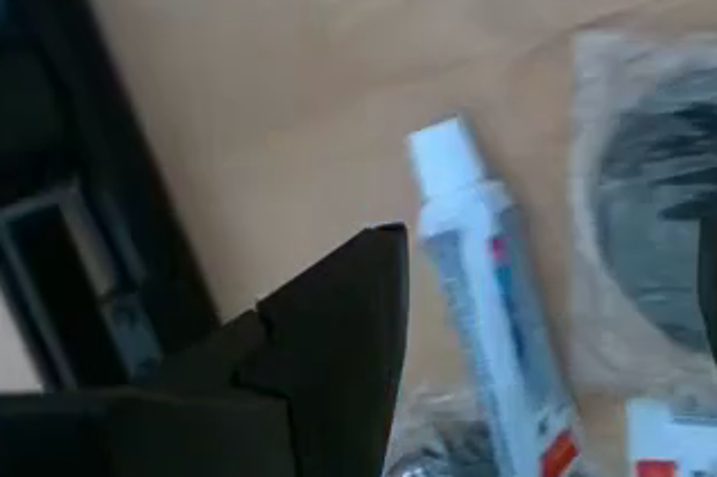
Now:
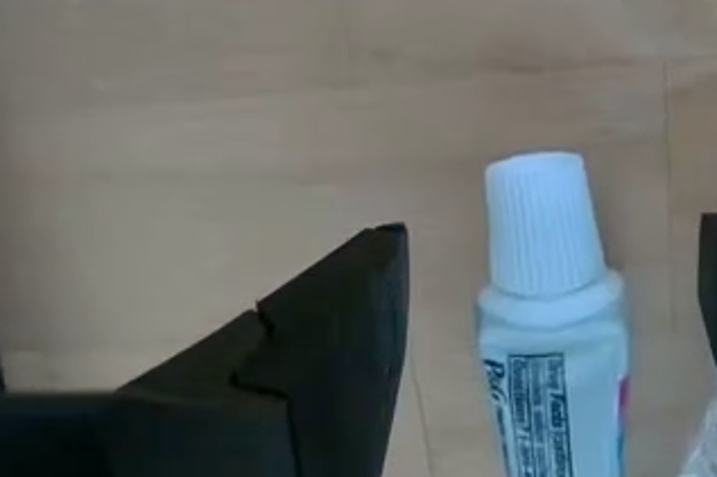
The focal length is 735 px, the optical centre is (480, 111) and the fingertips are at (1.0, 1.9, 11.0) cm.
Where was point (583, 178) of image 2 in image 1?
[463, 129]
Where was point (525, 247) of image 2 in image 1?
[432, 171]
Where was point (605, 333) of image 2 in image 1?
[478, 210]
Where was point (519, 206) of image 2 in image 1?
[427, 153]
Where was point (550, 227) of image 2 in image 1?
[444, 158]
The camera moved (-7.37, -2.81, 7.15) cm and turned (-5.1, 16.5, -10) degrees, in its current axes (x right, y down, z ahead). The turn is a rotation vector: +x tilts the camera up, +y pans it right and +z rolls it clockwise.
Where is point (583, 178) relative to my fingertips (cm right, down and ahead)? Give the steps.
In image 1: (463, 129)
Lens distortion: small
Without the rotation = (463, 129) rotated by (5.1, -16.5, 10) degrees = (247, 40)
Disparity in x = 247 - 583 = -336 px
Pixels from centre = 247 - 480 = -233 px
Depth = (focal length · move right - pixels from centre · move ahead) / disparity = (735 · (-7.37) - (-233) · 7.15) / (-336) = (-5416.95 - (-1665.95)) / (-336) = -3751 / (-336) = 11.2 cm
Right of the camera = (x - centre x) · depth / focal length = (583 - 480) · 11.2 / 735 = 1.6 cm
Down from the camera = (y - centre y) · depth / focal length = (178 - 111) · 11.2 / 735 = 1.0 cm
Offset = (right, down, depth) - fingertips = (1.6, 1.0, 11.2) - (1.0, 1.9, 11.0) = (0.6, -0.9, 0.2) cm
Between the fingers? maybe
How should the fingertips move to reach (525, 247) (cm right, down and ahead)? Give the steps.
In image 1: (432, 171)
Lens distortion: small
Without the rotation = (432, 171) rotated by (5.1, -16.5, 10) degrees = (206, 78)
Disparity in x = 206 - 525 = -319 px
Pixels from centre = 206 - 480 = -274 px
Depth = (focal length · move right - pixels from centre · move ahead) / disparity = (735 · (-7.37) - (-274) · 7.15) / (-319) = (-5416.95 - (-1959.1)) / (-319) = -3457.85 / (-319) = 10.8 cm
Right of the camera = (x - centre x) · depth / focal length = (525 - 480) · 10.8 / 735 = 0.7 cm
Down from the camera = (y - centre y) · depth / focal length = (247 - 111) · 10.8 / 735 = 2.0 cm
Offset = (right, down, depth) - fingertips = (0.7, 2.0, 10.8) - (1.0, 1.9, 11.0) = (-0.3, 0.1, -0.2) cm
Between the fingers? yes
